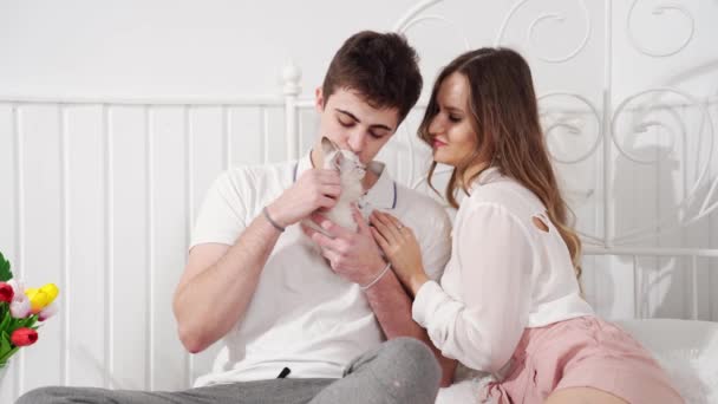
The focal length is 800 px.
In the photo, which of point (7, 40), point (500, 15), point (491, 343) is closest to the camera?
point (491, 343)

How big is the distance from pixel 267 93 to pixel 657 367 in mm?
1170

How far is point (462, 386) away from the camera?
4.89 ft

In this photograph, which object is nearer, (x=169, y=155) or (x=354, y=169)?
(x=354, y=169)

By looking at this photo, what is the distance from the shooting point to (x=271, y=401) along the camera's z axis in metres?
1.30

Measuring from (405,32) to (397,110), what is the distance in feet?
2.41

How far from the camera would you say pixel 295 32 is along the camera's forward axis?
2.08m

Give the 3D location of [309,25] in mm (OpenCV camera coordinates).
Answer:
(-128, -460, 2096)

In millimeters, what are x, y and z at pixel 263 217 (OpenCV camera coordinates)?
(-163, 27, 1383)

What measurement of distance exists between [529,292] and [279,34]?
3.42ft

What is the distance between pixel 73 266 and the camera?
1814 mm

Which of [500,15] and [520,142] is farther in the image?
[500,15]

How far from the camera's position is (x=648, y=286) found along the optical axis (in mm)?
2207

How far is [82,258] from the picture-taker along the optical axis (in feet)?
5.98

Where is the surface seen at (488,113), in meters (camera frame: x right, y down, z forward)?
(0.24, -0.16, 1.48)

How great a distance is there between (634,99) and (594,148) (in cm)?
36

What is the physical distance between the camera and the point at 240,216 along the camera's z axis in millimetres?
1502

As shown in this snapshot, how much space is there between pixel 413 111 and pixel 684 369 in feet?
2.99

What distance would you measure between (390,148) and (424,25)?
368 mm

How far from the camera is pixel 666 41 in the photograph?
216 centimetres

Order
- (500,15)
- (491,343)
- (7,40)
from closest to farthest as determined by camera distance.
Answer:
(491,343)
(7,40)
(500,15)

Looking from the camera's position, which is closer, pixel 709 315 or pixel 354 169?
pixel 354 169

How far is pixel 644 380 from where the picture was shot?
1209mm
